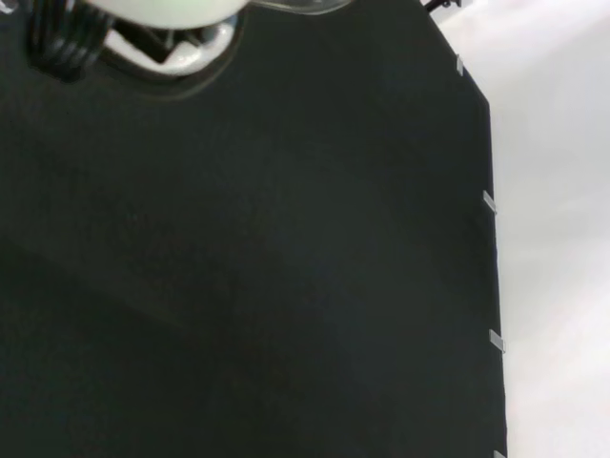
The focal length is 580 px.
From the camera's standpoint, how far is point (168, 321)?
0.403 m

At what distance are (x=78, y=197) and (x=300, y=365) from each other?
0.760 ft

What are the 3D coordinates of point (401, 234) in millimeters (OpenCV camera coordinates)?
(115, 5, 711)

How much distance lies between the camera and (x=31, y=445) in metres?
0.312

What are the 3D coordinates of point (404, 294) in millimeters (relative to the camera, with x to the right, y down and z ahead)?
(112, 75, 676)

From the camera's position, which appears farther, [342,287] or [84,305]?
[342,287]

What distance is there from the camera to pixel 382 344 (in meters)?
0.608

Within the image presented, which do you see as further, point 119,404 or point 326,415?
point 326,415

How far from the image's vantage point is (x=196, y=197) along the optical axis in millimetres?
457

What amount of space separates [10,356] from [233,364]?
0.165m

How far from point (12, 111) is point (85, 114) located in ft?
0.164

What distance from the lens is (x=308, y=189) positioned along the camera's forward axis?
0.581 meters

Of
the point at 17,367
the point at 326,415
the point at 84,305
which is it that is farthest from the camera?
the point at 326,415

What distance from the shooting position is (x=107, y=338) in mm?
364

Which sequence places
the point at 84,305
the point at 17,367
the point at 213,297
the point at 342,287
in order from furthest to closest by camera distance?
the point at 342,287, the point at 213,297, the point at 84,305, the point at 17,367

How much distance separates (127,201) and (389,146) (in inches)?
16.81

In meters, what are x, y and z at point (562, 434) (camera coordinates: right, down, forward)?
(0.329, 0.264, 0.758)

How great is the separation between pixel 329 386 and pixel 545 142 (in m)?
0.686

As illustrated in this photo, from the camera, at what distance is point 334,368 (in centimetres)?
53.4

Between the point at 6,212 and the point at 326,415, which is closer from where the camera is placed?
the point at 6,212

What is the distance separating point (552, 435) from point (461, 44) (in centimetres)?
83.6

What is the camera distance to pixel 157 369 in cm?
38.6

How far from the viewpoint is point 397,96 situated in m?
0.815
